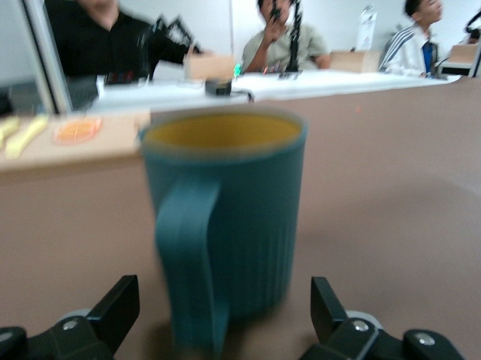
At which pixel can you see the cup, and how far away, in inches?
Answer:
(225, 224), 5 inches
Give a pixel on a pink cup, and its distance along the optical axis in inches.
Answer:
The camera can't see the pink cup from here.
